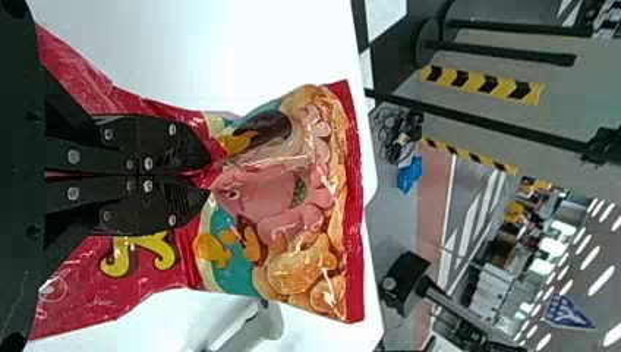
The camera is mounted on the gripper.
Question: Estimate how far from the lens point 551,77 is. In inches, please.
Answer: 79 inches

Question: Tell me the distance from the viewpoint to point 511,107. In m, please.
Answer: 2.10 meters

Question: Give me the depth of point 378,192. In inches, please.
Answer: 104 inches

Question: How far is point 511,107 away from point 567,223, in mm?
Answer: 10956 millimeters

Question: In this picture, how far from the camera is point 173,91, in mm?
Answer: 345 millimeters

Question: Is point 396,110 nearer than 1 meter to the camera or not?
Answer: no

